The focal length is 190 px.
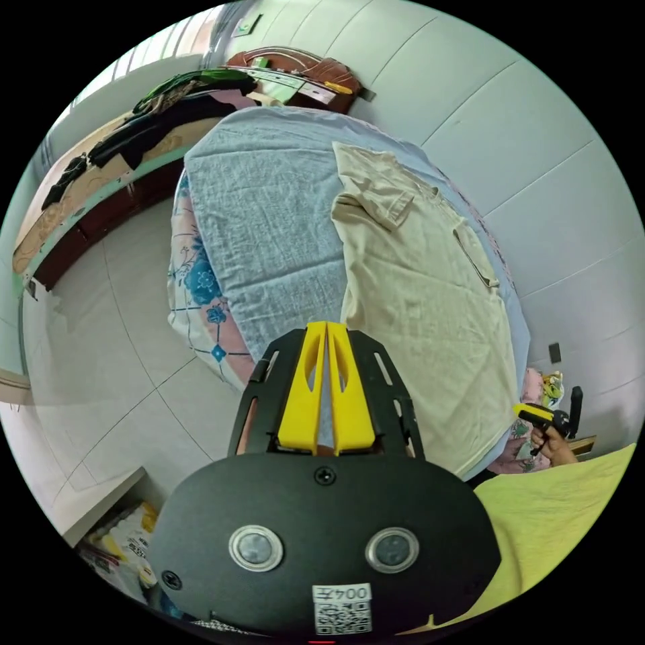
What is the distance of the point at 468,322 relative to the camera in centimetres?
37.5

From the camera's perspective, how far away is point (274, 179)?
269 millimetres

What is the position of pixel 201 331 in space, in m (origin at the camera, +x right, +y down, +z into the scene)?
(-0.137, 0.003, 0.184)

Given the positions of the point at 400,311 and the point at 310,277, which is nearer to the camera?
the point at 310,277

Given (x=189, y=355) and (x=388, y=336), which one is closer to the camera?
(x=388, y=336)

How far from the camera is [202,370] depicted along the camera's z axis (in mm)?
934

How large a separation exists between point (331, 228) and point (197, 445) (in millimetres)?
1220

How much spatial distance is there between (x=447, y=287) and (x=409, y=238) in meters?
0.140

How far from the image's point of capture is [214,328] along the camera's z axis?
185 millimetres

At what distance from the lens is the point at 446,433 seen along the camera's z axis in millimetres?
267

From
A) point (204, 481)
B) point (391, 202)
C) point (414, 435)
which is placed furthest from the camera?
point (391, 202)

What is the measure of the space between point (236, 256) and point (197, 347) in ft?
0.386

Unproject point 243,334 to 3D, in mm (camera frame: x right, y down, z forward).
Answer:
(-86, 6, 189)

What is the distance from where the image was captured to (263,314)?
0.665 feet

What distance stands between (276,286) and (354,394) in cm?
17.6

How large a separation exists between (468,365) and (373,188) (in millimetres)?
446

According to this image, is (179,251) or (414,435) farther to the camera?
(179,251)

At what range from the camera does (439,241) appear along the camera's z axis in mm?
419

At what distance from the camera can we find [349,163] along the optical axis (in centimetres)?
34.8

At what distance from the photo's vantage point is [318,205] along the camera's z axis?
11.20 inches

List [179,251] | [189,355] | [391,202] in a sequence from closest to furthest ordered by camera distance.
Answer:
[179,251], [391,202], [189,355]

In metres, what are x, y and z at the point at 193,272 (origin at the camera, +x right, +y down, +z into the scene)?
(-0.155, -0.066, 0.185)

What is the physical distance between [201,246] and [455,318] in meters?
0.470
